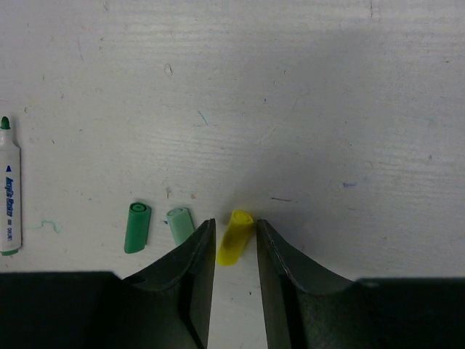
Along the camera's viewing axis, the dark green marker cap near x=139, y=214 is 16.4 cm out.
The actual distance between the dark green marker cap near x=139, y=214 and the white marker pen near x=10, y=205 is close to 10.6 cm.
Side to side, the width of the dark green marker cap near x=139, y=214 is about 1.2 cm.
